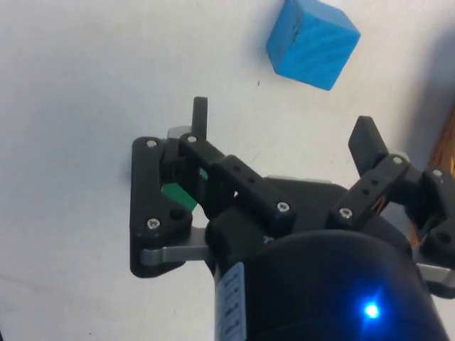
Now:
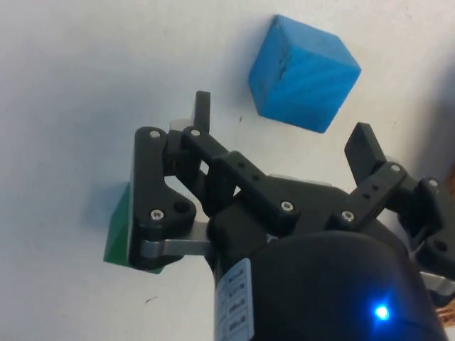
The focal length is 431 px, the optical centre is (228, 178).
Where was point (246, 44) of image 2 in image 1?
[265, 16]
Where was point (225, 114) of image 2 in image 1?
[246, 78]
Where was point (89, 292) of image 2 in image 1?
[121, 244]
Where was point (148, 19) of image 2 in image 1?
out of view
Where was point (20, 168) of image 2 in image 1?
[70, 124]
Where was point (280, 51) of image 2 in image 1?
[294, 19]
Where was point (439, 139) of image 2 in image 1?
[430, 105]
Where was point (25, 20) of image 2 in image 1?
out of view
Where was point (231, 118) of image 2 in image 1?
[250, 83]
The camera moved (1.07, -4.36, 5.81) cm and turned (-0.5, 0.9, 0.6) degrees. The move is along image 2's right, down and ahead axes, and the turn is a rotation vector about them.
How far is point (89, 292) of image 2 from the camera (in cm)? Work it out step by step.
Same point in image 1: (121, 244)
Lens distortion: small
Without the rotation = (121, 244) rotated by (0.5, -0.9, -0.6) degrees = (115, 242)
Parallax in y = 242 - 292 = -50 px
Pixels from centre = 242 - 178 = 64 px
Depth = (focal length * move down - pixels from centre * move ahead) / parallax = (431 * (-4.36) - 64 * 5.81) / (-50) = (-1879.16 - 371.84) / (-50) = -2251 / (-50) = 45.0 cm
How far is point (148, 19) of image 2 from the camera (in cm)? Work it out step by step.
Same point in image 1: out of view, so can't triangulate
Estimated depth ≈ 28.1 cm
